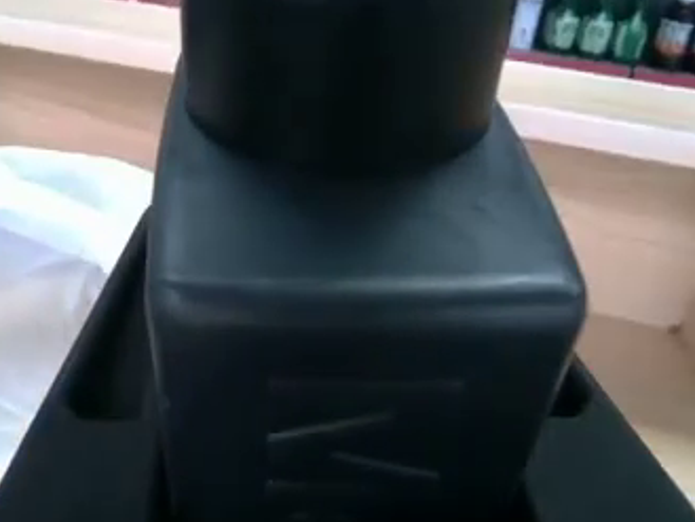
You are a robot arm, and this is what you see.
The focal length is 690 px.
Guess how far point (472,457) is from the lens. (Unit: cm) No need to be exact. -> 7 centimetres
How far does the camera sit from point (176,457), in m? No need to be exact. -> 0.06 metres
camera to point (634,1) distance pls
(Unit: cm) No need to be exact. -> 174 centimetres
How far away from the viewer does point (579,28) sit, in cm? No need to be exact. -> 175 centimetres
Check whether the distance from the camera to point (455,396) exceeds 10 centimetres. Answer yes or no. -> no
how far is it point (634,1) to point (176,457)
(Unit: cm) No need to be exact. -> 192 centimetres
